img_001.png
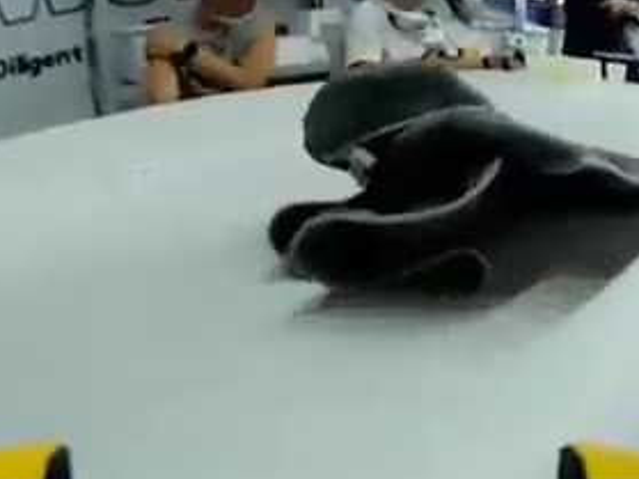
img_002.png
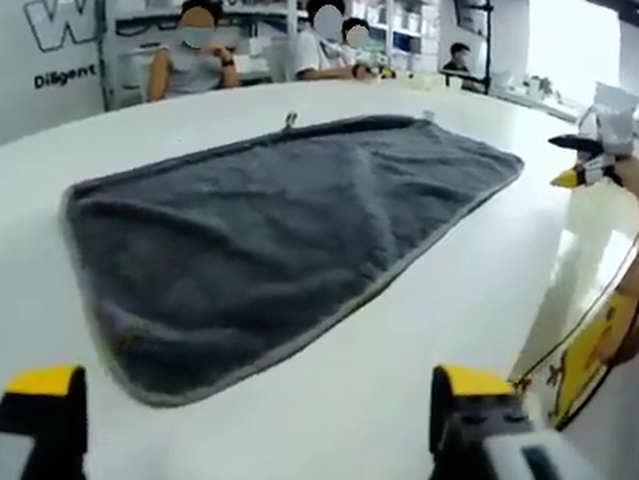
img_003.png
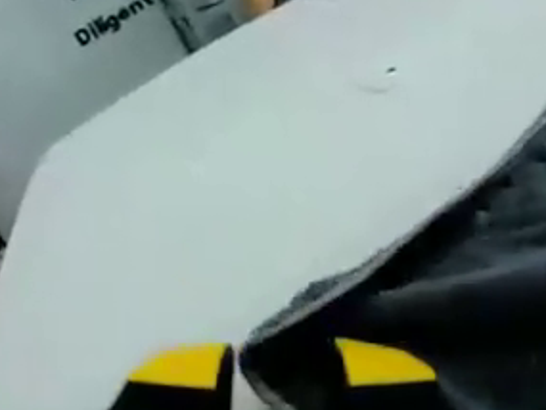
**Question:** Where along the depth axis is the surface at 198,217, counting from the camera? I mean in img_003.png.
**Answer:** 32.1 cm

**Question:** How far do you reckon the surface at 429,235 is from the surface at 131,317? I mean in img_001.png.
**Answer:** 19.1 cm

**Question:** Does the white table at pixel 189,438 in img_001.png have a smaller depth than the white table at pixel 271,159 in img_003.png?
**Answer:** yes

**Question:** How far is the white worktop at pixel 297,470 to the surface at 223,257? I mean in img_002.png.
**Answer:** 17.0 cm

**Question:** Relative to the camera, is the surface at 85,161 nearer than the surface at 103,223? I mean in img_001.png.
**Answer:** no

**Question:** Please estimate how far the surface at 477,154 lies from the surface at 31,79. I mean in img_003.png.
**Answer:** 268.1 cm

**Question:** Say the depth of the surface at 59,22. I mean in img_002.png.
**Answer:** 167.1 cm

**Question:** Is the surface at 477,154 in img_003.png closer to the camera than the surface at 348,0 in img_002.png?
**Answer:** yes

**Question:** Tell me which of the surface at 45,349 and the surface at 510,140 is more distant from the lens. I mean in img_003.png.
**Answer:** the surface at 45,349

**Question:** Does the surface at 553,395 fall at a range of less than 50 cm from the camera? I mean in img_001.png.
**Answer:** yes

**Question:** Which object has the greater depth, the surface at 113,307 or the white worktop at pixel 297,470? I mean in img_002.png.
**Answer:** the surface at 113,307

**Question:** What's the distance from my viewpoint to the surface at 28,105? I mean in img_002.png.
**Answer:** 180.6 cm

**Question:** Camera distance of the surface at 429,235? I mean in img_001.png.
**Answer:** 28.5 cm

